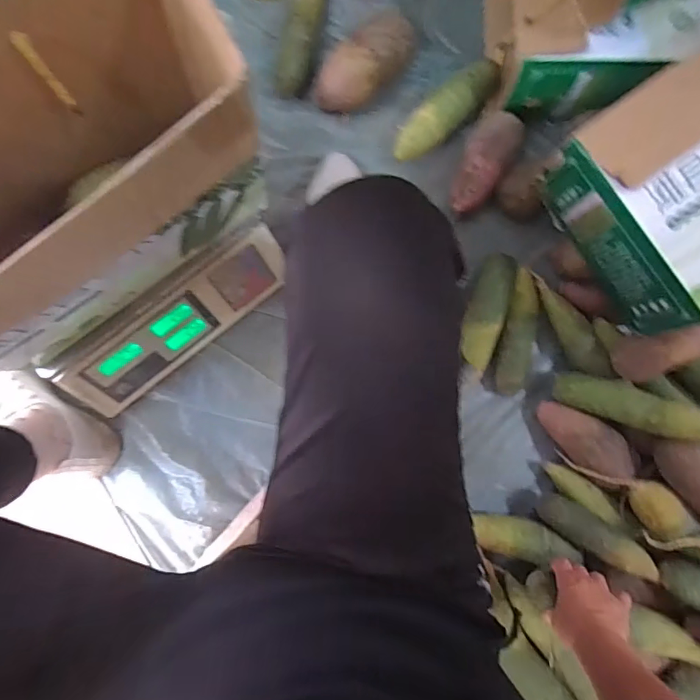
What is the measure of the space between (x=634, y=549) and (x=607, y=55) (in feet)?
2.226

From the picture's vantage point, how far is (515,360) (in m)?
0.701

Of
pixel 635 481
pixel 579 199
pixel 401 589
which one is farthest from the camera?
pixel 635 481

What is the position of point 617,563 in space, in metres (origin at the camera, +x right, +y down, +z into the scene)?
(0.376, 0.299, 0.645)

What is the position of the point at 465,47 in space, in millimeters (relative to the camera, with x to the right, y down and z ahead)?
(184, -482, 732)

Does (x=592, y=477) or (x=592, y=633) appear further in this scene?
(x=592, y=477)

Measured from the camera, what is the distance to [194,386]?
2.214 ft

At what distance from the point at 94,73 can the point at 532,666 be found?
85.9 centimetres

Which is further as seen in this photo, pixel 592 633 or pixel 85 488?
pixel 85 488

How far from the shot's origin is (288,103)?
0.719 meters

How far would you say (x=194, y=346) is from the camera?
0.664 metres

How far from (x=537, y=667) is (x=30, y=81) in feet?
2.845

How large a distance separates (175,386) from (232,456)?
0.435 ft

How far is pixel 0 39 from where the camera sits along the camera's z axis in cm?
33.7

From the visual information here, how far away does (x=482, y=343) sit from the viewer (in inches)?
27.47

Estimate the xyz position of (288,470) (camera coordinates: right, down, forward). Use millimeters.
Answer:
(-48, 94, 358)

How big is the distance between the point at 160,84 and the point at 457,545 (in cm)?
54.5

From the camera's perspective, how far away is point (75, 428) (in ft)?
2.011

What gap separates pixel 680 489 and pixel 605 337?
237 mm

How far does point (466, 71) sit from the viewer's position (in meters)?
0.683

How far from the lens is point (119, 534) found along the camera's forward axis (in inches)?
25.24

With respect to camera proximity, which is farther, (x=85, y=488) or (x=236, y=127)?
(x=85, y=488)

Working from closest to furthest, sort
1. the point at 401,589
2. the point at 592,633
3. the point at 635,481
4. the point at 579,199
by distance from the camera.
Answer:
the point at 401,589 → the point at 592,633 → the point at 579,199 → the point at 635,481
